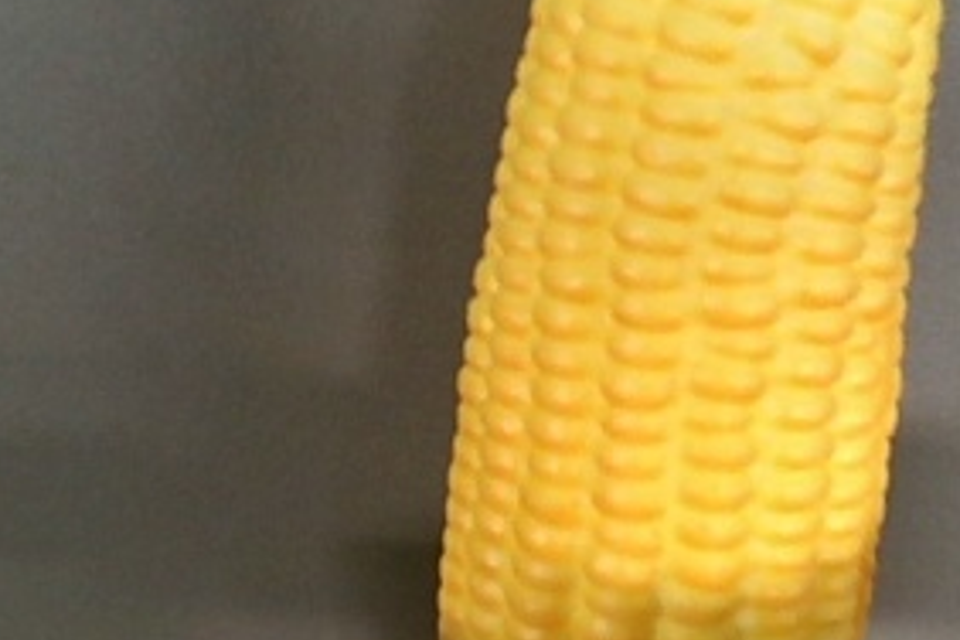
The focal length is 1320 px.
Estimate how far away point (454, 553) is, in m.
0.15
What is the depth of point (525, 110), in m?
0.13
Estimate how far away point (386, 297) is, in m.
0.17
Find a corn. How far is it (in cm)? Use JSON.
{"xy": [709, 243], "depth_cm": 12.4}
